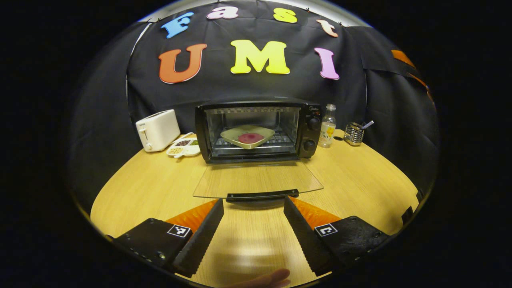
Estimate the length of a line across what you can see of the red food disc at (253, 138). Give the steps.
True size ≈ 7.5 cm
Opposite edges: (238, 138), (263, 138)
Size in the image = 263 - 238 = 25 px
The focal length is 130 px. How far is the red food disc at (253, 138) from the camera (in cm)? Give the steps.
Depth = focal length · true size / size in the image = 130 · 7.5 / 25 = 39.0 cm
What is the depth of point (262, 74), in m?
0.565
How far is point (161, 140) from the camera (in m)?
0.414
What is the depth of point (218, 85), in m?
0.568
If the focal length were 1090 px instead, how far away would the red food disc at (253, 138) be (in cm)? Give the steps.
Depth = focal length · true size / size in the image = 1090 · 7.5 / 25 = 327.0 cm
